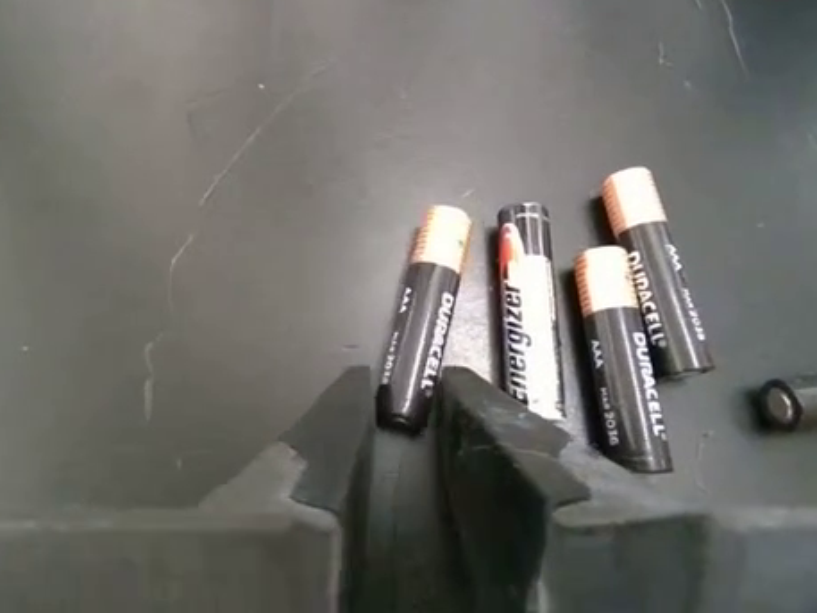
Drag the black-and-copper battery near x=633, y=428 horizontally toward the nearest side edge of the frame. Which of its sides is at the front, left or right?
A) left B) right
B) right
To wedge a folded napkin into the gap between the black-and-copper battery near x=633, y=428 and the black copper-tipped battery near x=426, y=299, which side of the black-and-copper battery near x=633, y=428 should it go against, from the camera's view: left or right?
A) right B) left
B) left
When a scanner sweeps this picture from top to bottom, does it reach the black-and-copper battery near x=633, y=428 later than the black copper-tipped battery near x=426, y=299?
A) no B) yes
B) yes
